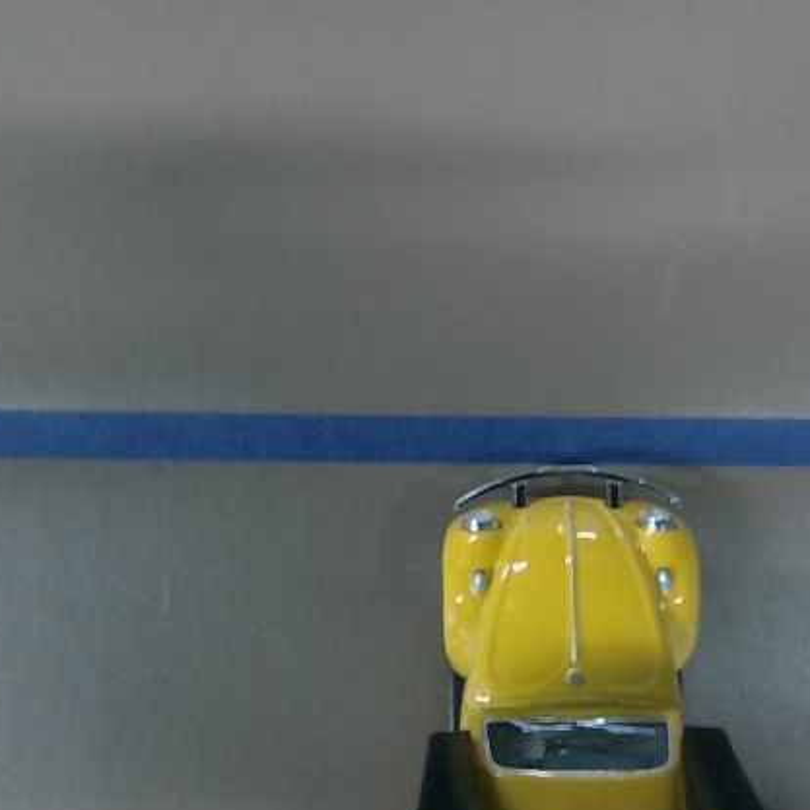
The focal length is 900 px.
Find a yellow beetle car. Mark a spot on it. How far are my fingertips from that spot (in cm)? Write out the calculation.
Where the fingertips would meet: at (574, 792), depth ≈ 16.0 cm
Yellow beetle car: at (570, 562), depth ≈ 15.4 cm
Forward = object depth - fingertip depth = 15.4 - 16.0 = -0.6 cm
Right of the fingertips ≈ -0.1 cm
Down from the fingertips ≈ -4.2 cm
Straight-line distance = √(forward² + right² + down²) = √((-0.6)² + (-0.1)² + (-4.2)²) = 4.2 cm
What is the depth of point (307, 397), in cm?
18.9
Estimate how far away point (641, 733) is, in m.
0.143
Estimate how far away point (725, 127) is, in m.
0.193
